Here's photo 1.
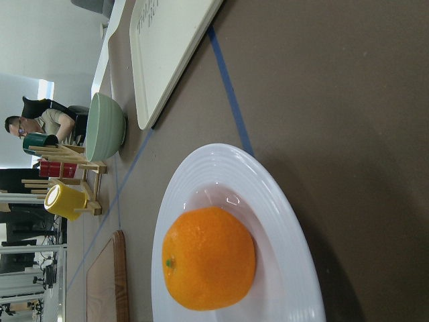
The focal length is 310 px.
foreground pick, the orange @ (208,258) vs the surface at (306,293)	surface at (306,293)
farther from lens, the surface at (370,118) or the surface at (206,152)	surface at (206,152)
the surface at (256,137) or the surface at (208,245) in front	surface at (208,245)
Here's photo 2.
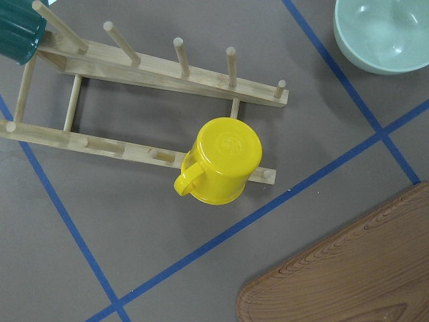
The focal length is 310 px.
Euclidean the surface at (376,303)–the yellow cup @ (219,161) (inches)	10.3
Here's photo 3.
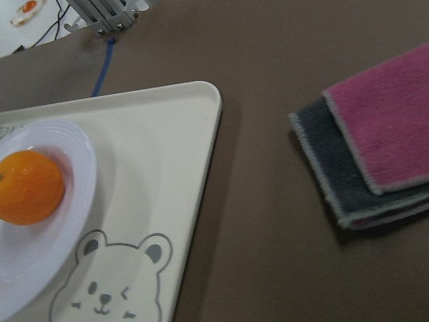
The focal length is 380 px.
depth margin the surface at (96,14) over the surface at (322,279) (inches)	9.5
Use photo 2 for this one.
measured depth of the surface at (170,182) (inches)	16.0
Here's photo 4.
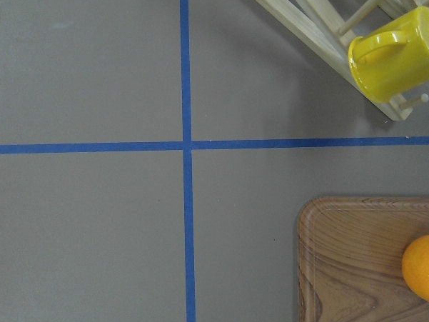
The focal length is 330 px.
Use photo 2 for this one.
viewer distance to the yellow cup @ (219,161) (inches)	11.4
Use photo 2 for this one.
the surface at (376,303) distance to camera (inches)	14.3
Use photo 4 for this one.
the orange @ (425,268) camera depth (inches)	13.1
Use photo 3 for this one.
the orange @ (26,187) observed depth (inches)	14.1
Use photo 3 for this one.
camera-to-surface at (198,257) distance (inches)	12.1
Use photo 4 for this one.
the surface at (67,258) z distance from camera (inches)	14.3
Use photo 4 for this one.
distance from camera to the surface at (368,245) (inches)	14.8
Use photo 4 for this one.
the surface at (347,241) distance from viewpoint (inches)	14.7
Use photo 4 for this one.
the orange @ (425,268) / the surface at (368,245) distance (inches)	2.3
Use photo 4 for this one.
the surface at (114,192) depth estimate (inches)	14.6
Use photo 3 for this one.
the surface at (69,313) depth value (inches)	13.4
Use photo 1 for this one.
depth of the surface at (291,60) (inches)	8.7
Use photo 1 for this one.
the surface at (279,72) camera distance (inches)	9.1
